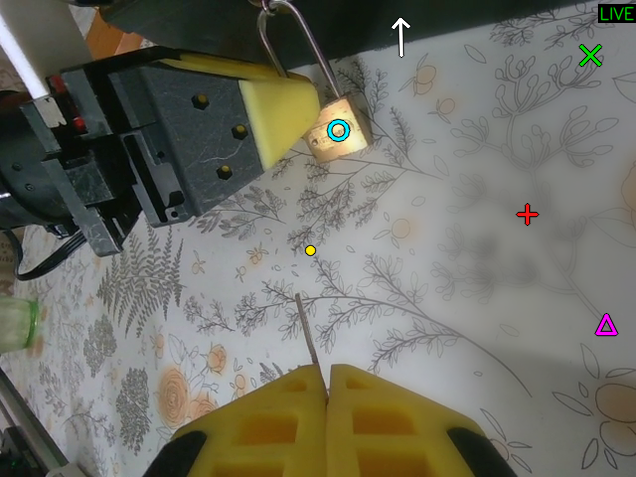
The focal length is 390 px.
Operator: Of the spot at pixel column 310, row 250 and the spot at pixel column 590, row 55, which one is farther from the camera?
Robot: The spot at pixel column 310, row 250
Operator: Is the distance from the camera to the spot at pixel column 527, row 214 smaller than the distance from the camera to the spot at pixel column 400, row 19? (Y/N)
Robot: Y
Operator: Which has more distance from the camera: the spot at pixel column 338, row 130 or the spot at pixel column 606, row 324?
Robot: The spot at pixel column 338, row 130
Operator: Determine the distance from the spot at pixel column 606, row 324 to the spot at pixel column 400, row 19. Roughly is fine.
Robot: 14 cm
